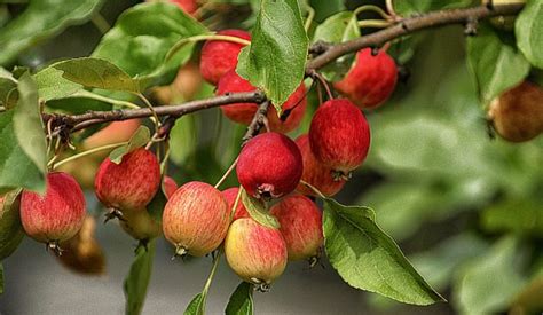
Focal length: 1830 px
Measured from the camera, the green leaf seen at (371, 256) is 74 cm away.
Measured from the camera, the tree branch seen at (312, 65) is 79 cm away.
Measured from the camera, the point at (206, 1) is 100 cm away.
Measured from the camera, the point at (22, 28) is 90 cm away.
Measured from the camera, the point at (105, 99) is 81 cm away.
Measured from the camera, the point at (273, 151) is 72 cm away.
